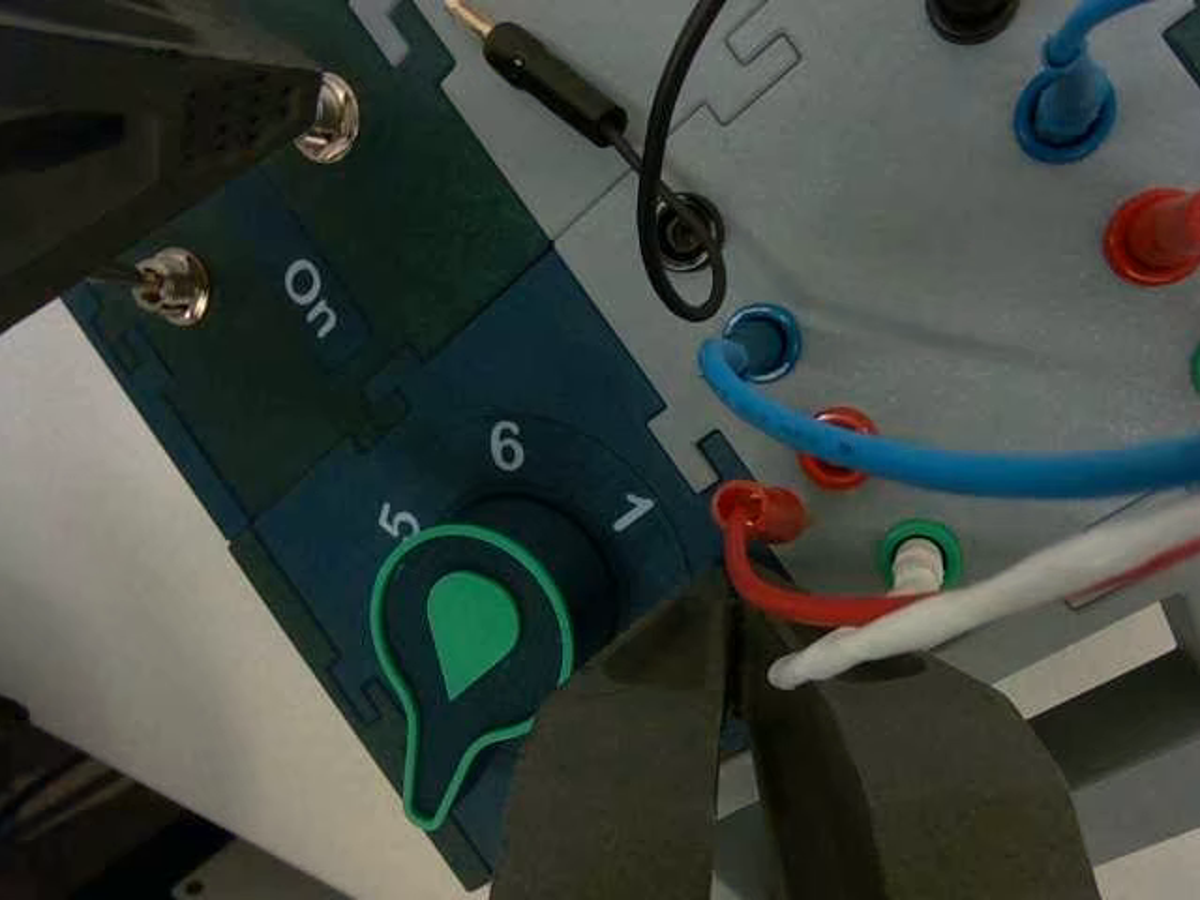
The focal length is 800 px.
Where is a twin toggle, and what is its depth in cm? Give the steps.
Position in the image: (179, 284)
Edge pixels: (140, 308), (170, 248)
Apparent span = sqrt((170 - 140)^2 + (308 - 248)^2) = 67 px
Actual span: about 1.5 cm
Distance = focal length * actual span / apparent span = 800 * 1.5 / 67 = 17.9 cm
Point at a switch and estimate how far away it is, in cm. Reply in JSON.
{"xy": [330, 117], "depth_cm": 16.0}
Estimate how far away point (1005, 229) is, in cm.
12.9
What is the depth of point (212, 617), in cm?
30.7
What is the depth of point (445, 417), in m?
0.168
